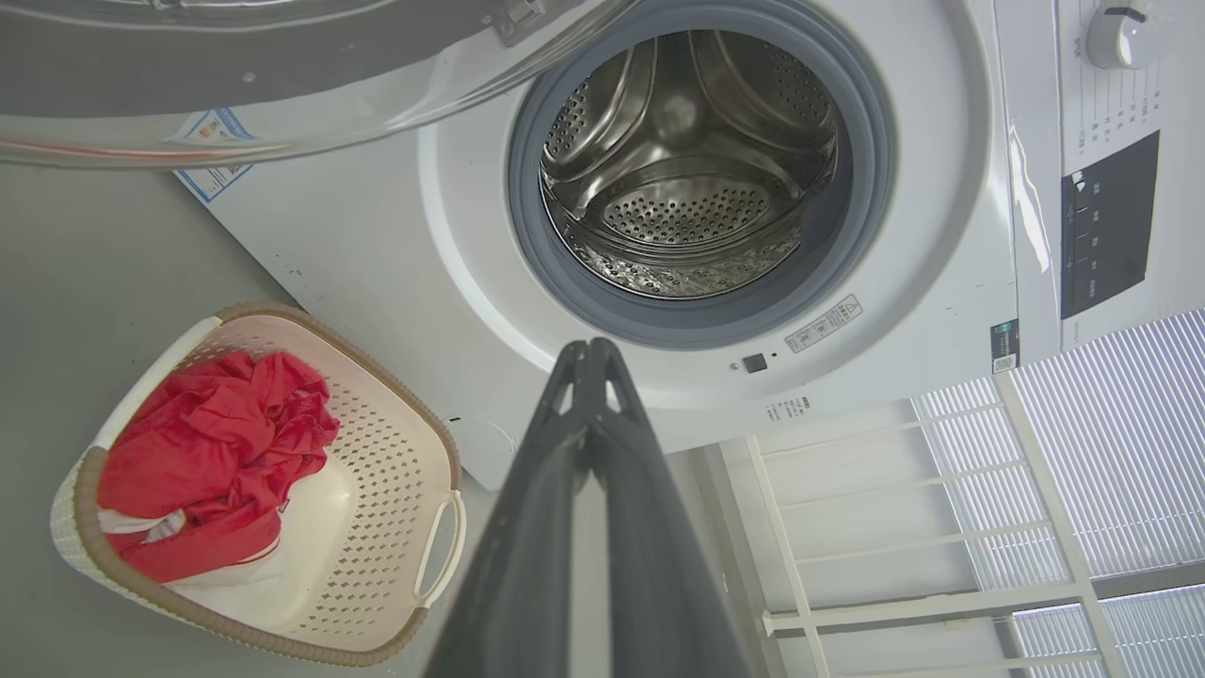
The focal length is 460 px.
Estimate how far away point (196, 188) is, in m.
0.47
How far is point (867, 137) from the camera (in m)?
0.38
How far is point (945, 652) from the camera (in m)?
1.56
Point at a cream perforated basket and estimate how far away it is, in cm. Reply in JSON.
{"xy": [341, 615], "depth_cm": 43.3}
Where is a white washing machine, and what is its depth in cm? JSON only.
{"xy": [839, 196], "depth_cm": 41.9}
